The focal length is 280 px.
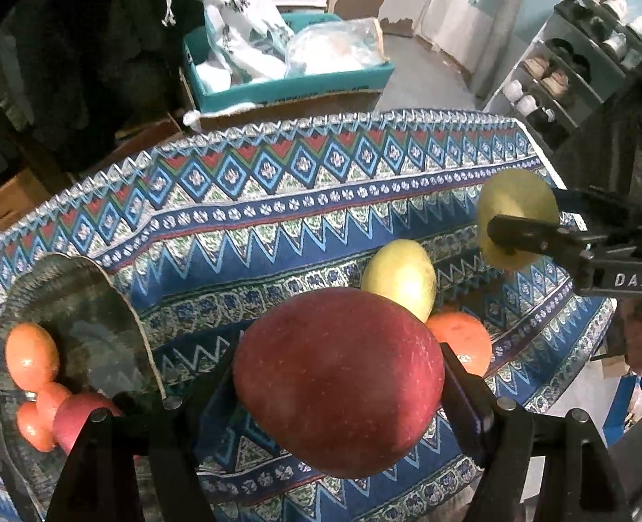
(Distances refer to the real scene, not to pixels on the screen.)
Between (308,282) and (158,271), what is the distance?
12.3 centimetres

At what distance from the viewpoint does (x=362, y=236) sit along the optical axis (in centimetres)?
26.5

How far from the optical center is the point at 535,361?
225 millimetres

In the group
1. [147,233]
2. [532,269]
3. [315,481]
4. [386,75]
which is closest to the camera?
[315,481]

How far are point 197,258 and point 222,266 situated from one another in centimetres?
2.2

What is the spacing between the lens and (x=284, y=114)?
0.424 meters

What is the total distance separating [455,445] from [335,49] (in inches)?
23.15

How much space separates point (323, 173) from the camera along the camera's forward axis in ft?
0.913

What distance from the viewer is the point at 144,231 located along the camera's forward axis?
0.207m

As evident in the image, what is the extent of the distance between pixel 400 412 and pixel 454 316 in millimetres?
153

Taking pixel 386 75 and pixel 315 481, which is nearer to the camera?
pixel 315 481

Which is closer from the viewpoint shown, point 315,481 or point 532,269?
point 315,481

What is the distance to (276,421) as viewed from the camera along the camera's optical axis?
7.2cm

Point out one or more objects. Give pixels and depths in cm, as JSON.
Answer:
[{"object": "patterned blue cloth", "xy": [293, 217], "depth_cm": 25.4}]

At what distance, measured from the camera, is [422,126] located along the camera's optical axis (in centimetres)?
32.3

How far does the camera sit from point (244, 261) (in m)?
0.221

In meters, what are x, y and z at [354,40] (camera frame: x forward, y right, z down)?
(0.390, 0.053, -0.395)

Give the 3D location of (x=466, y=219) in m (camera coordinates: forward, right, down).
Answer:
(0.304, 0.173, -0.051)
